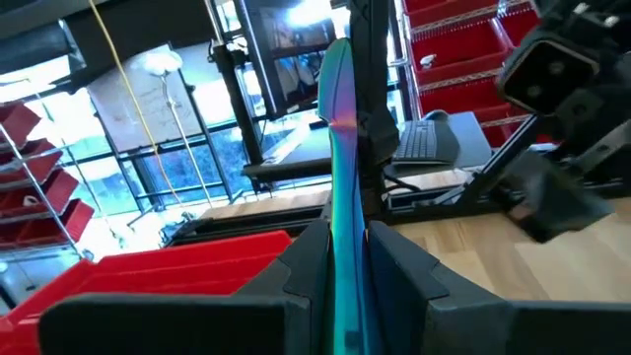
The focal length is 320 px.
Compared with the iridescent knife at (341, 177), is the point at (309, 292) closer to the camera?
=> Yep.
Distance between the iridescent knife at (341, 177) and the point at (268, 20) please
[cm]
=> 101.5 centimeters.
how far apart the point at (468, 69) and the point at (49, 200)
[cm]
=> 374.6 centimeters.
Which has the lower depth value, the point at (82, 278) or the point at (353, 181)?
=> The point at (353, 181).
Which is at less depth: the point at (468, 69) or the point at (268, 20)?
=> The point at (268, 20).
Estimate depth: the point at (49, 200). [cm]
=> 299.5 centimeters.
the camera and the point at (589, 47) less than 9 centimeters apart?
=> Nope.
